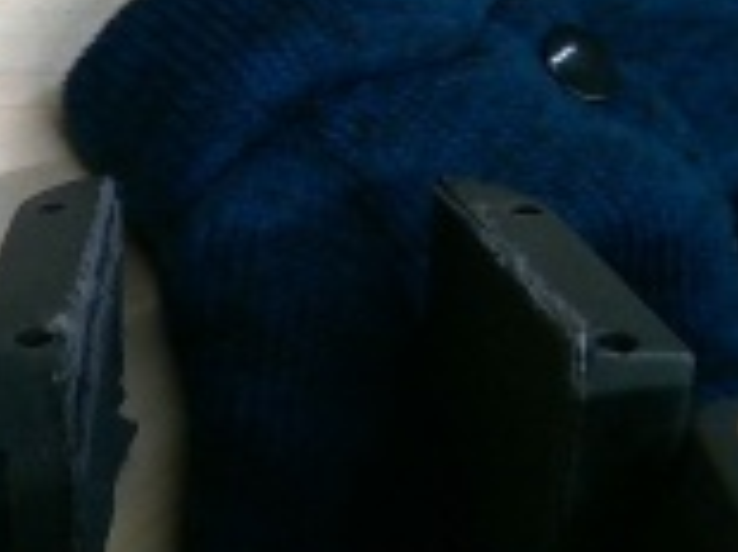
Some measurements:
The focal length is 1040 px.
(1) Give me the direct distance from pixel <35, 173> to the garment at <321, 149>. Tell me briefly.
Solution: distance from pixel <35, 173> to the garment at <321, 149> is roughly 0.031 meters
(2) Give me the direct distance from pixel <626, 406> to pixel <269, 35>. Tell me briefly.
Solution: distance from pixel <626, 406> to pixel <269, 35> is roughly 0.049 meters
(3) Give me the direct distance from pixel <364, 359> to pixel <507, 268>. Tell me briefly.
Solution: distance from pixel <364, 359> to pixel <507, 268> is roughly 0.020 meters
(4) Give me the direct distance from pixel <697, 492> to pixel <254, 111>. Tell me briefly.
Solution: distance from pixel <697, 492> to pixel <254, 111> is roughly 0.051 meters
